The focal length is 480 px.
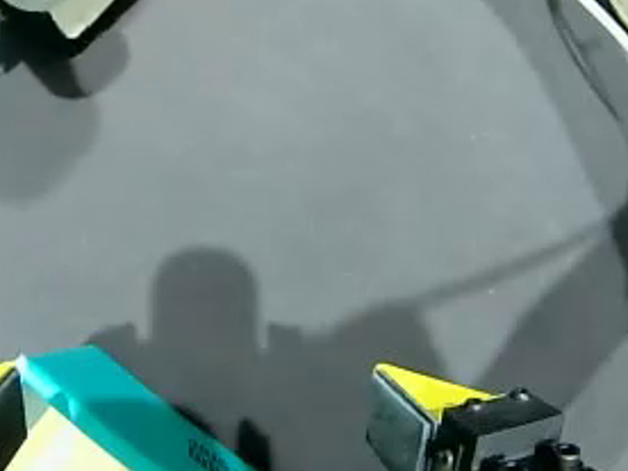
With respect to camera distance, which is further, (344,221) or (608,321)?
(608,321)

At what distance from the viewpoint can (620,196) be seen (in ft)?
1.437

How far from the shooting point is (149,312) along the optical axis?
0.299 meters

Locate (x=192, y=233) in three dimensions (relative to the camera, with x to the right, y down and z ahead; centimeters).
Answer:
(-8.1, -0.1, 31.6)

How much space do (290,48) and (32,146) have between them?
8.35 inches

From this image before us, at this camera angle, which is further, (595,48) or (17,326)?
(595,48)

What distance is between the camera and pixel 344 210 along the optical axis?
0.348 meters

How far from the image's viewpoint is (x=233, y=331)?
31.1 centimetres

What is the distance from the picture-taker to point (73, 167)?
302mm

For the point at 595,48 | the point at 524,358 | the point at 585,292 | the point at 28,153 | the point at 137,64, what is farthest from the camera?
the point at 595,48

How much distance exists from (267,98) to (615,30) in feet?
1.638

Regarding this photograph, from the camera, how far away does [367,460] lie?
1.047ft

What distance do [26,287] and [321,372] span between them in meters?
0.209

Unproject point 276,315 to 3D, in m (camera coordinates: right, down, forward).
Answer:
(-0.024, 0.054, 0.321)

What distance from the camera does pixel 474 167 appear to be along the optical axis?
1.271 feet

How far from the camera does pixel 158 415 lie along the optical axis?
240 mm

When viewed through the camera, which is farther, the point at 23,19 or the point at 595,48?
the point at 595,48

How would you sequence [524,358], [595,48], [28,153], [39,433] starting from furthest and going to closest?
1. [595,48]
2. [524,358]
3. [28,153]
4. [39,433]

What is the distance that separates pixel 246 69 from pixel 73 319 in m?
0.222

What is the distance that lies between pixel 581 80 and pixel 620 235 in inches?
6.66

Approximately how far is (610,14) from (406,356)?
1467 mm

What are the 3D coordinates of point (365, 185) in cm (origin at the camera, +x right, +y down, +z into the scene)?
(3.8, -3.7, 35.6)

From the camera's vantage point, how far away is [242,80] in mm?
347
